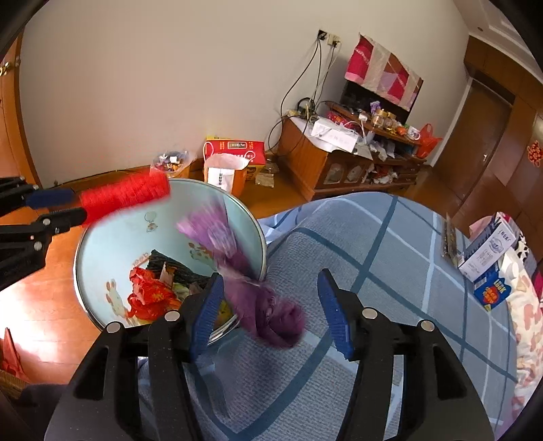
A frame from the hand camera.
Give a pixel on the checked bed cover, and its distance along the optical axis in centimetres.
390,244, 26 centimeters

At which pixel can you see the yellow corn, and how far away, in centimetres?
Not in the image.

